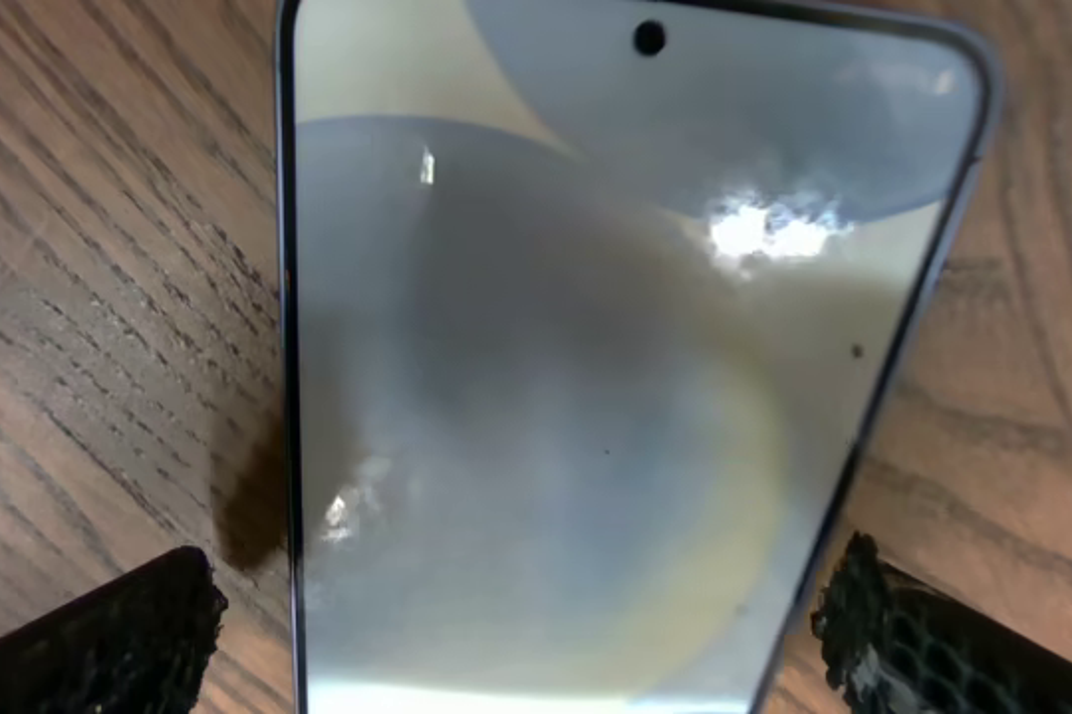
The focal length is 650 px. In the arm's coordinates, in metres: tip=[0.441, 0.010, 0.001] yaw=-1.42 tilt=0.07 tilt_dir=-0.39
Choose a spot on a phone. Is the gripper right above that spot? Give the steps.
Phone: pixel (624, 191)
Where the gripper would land: (524, 566)
Error right in the picture ≈ 0.011 m
Error up in the picture ≈ 0.056 m
Picture right, in the arm's axes = (cos(yaw), sin(yaw)) = (cos(-1.42), sin(-1.42)) = (0.150, -0.989)
Picture up, in the arm's axes = (-sin(yaw), cos(yaw)) = (0.989, 0.150)
Move = error right × picture right + error up × picture up = 0.011 × (0.150, -0.989) + 0.056 × (0.989, 0.150) = (0.057, -0.002) m
Target = tip + move = (0.441, 0.010) + (0.057, -0.002) = (0.498, 0.008) m
Length of the move = √(0.057² + (-0.002)²) = 0.057 m
Lined up (within 0.02 m)? 0.057 ≥ 0.02, so no
